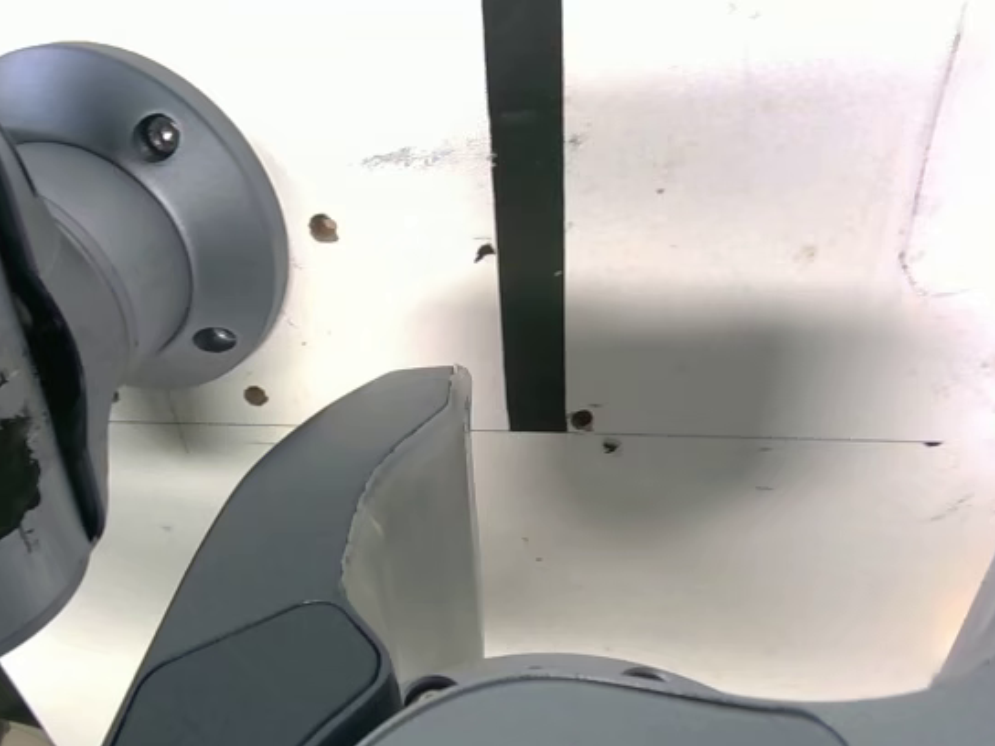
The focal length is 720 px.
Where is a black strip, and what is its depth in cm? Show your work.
Location: (534, 220)
Opposite edges: (496, 218), (564, 214)
Apparent size = sqrt((564 - 496)**2 + (218 - 214)**2) = 68 px
Real size ~ 1.9 cm
Distance from the camera = focal length * real size / apparent size = 720 * 1.9 / 68 = 20.1 cm
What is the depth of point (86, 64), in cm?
18.7
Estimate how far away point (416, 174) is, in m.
0.203
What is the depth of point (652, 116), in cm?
18.5
